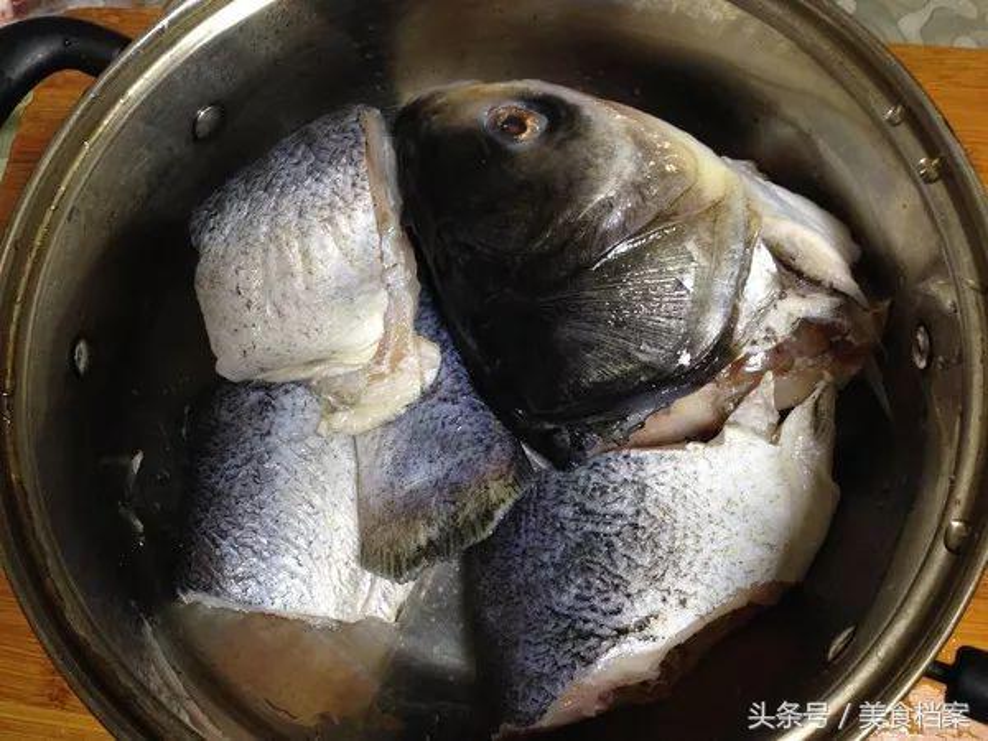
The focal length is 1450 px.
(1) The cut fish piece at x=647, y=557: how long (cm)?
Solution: About 13.5 centimetres.
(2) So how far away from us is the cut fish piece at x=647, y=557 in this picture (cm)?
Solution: About 46.0 centimetres.
